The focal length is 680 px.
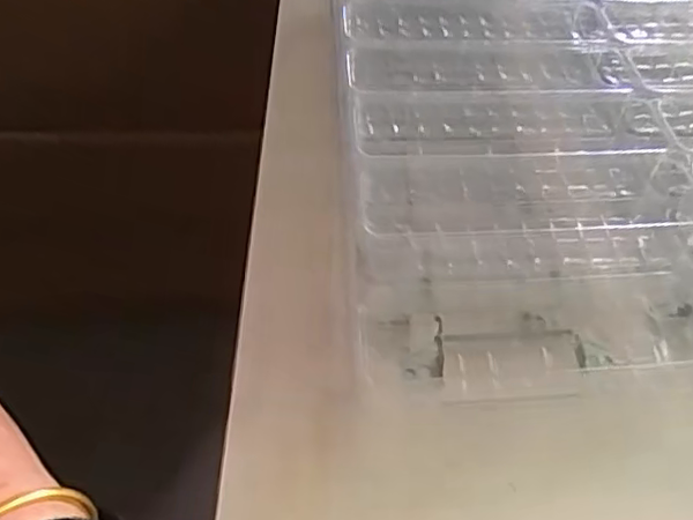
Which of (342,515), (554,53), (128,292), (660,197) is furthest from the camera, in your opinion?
(128,292)

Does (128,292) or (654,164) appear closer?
(654,164)

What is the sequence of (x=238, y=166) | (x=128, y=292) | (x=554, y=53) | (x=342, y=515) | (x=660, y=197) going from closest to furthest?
(x=342, y=515)
(x=660, y=197)
(x=554, y=53)
(x=238, y=166)
(x=128, y=292)

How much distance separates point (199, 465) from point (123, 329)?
284 millimetres

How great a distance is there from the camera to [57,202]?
111.3cm

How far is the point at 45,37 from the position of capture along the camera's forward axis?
0.96m

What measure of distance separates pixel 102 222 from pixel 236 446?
86.2cm

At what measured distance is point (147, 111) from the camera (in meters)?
0.97

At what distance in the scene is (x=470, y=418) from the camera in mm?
328

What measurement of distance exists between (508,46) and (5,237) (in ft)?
3.23

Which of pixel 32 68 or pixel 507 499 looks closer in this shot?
pixel 507 499

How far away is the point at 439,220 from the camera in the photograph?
1.181 ft

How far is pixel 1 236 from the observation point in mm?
1159

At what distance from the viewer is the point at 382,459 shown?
327 millimetres

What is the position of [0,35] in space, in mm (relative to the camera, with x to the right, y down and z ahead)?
(-455, -302, 988)

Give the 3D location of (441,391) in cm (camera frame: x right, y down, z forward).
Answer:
(4.7, 6.4, 33.0)

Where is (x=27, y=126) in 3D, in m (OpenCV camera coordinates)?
(-0.441, -0.189, 1.035)

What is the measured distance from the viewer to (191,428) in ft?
4.25

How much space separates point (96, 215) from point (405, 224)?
0.87 meters

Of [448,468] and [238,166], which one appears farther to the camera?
[238,166]

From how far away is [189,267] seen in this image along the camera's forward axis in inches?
45.38

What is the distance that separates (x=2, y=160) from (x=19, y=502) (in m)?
0.91

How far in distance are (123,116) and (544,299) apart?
2.598ft
